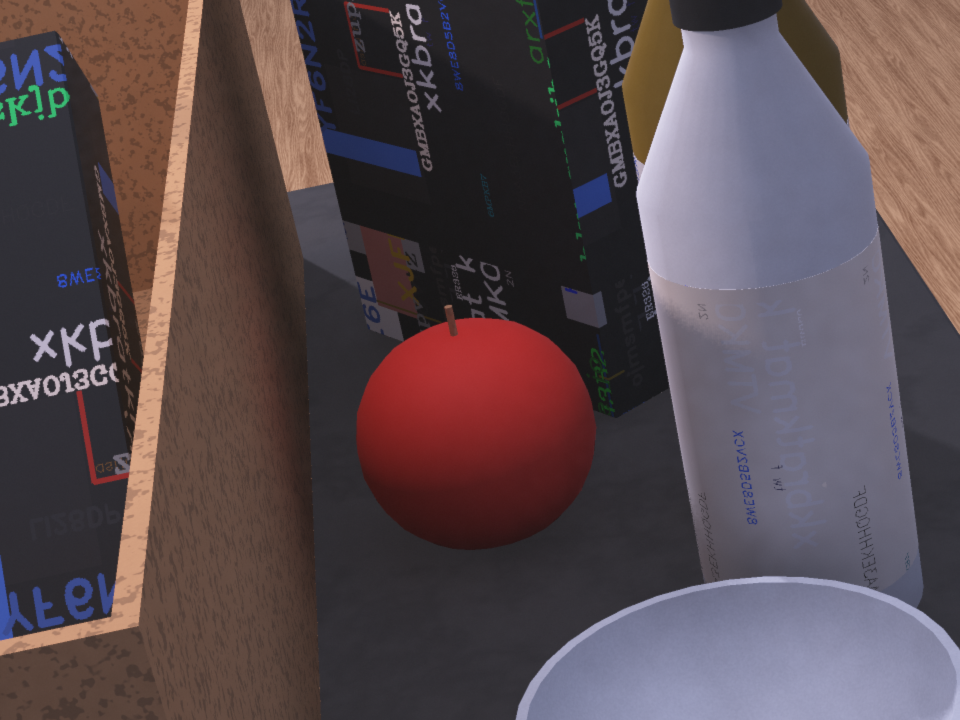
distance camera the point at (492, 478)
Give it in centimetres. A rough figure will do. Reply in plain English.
70 cm or so.
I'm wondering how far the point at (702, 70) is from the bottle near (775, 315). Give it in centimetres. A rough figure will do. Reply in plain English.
The distance is about 7 cm.
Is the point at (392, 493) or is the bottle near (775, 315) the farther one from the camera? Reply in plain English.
The point at (392, 493), I'd say.
